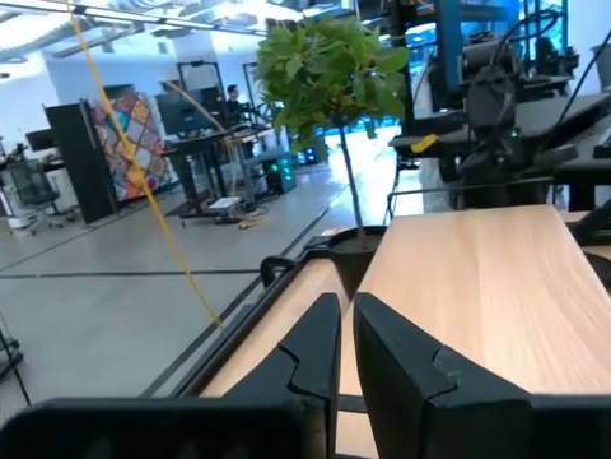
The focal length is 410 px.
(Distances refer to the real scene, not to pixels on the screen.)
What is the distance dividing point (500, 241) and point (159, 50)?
618.5 cm

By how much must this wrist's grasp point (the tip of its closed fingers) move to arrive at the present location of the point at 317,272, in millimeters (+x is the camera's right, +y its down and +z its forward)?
(14, 63, 693)

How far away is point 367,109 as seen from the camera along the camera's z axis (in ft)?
1.882

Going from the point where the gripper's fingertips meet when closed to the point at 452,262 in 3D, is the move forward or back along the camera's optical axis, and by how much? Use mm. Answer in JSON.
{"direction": "forward", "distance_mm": 291}

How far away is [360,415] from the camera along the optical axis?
0.262 m

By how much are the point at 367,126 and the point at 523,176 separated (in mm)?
227

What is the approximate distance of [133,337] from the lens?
8.635ft

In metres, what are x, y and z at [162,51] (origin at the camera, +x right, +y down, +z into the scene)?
(-1.971, -2.442, 5.659)

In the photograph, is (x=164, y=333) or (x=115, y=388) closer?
(x=115, y=388)

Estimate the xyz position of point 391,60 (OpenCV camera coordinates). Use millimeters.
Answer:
(110, -217, 531)

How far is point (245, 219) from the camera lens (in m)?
4.499

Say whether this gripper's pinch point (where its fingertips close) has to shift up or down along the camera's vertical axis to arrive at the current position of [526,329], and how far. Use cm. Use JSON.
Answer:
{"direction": "down", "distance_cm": 4.8}

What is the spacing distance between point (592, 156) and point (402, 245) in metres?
0.735

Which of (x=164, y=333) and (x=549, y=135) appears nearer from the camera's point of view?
(x=549, y=135)

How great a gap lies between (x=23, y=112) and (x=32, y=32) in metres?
1.028

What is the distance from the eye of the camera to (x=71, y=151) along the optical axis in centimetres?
524.6

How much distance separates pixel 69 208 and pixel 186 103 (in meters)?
2.249

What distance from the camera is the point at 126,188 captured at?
5.814 m

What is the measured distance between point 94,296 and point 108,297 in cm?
18.3

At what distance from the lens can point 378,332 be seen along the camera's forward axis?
3.19 inches

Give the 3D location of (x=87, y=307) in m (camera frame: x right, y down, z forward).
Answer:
(-1.714, 0.615, 3.205)

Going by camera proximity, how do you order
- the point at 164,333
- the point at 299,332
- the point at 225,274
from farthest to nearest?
1. the point at 225,274
2. the point at 164,333
3. the point at 299,332

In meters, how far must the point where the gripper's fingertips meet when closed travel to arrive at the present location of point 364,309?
0.016

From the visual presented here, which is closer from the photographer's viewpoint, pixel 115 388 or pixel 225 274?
pixel 115 388

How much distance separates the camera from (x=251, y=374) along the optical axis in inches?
2.54

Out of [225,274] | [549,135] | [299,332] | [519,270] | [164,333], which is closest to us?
[299,332]

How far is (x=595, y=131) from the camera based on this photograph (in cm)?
111.9
